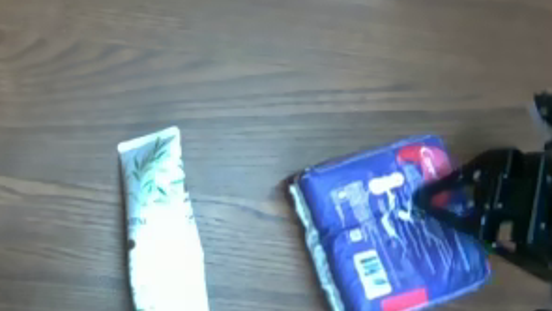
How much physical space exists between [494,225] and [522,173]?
0.04 m

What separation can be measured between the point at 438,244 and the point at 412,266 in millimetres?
27

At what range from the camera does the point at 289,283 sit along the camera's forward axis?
1.685 feet

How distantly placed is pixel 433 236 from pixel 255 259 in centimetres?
14.0

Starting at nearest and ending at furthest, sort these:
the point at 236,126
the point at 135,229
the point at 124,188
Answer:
1. the point at 135,229
2. the point at 124,188
3. the point at 236,126

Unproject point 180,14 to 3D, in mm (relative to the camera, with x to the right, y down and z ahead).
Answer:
(-86, -126, 531)

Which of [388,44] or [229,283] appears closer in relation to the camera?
[229,283]

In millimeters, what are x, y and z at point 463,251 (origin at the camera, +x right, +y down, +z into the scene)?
(139, 72, 488)

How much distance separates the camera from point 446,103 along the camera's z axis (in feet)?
1.92

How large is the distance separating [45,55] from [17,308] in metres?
0.21

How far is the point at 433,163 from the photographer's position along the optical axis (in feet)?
1.65

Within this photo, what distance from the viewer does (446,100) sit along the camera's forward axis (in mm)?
585

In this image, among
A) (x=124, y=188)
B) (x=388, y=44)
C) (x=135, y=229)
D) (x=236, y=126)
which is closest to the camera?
(x=135, y=229)

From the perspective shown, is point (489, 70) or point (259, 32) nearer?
point (259, 32)

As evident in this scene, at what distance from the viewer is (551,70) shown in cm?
62.2

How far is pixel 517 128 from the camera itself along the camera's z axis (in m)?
0.60

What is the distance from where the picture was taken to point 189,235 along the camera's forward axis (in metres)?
0.46

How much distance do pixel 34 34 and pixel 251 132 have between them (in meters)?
0.20

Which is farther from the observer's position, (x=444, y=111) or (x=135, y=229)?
(x=444, y=111)

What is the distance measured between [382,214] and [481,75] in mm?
202

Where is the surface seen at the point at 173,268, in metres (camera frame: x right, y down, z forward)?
(-0.076, 0.083, 0.443)

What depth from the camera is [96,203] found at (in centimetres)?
48.2

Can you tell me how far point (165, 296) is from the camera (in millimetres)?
438
